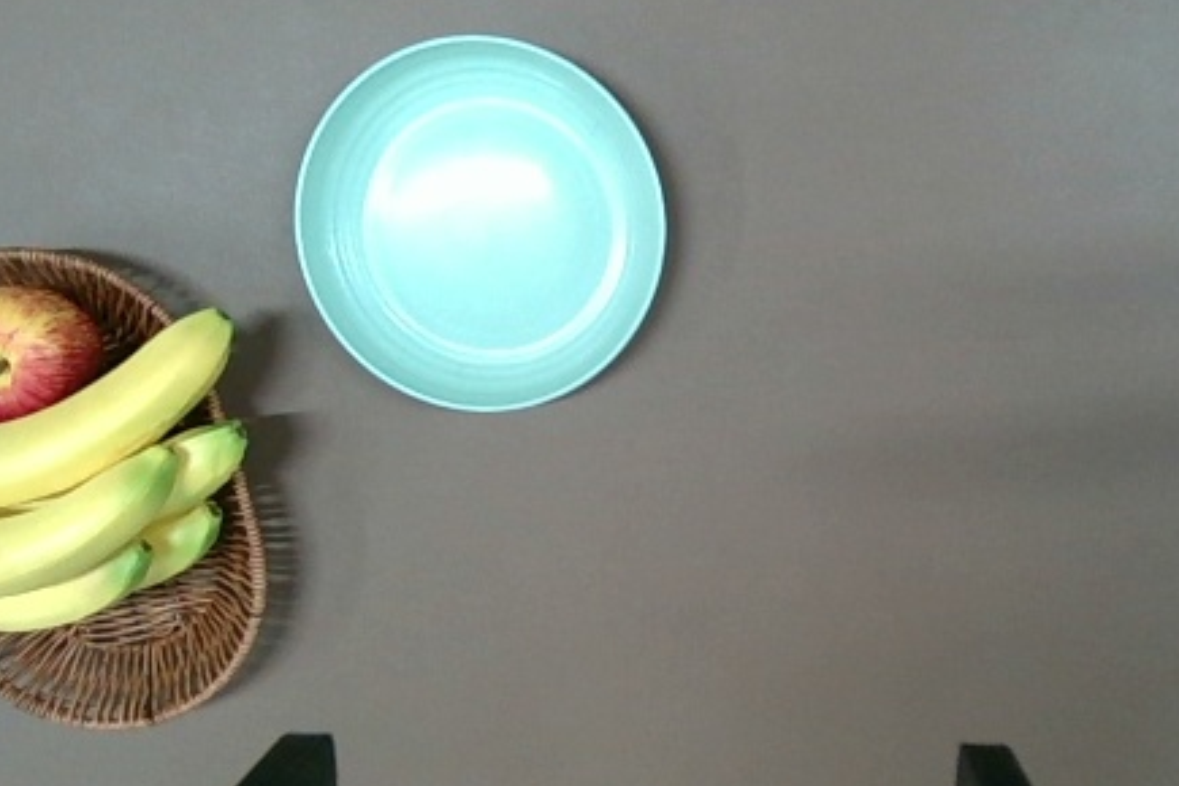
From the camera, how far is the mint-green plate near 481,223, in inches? 22.7 in
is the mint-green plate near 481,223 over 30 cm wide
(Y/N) N
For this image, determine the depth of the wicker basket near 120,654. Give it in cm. 62.1 cm
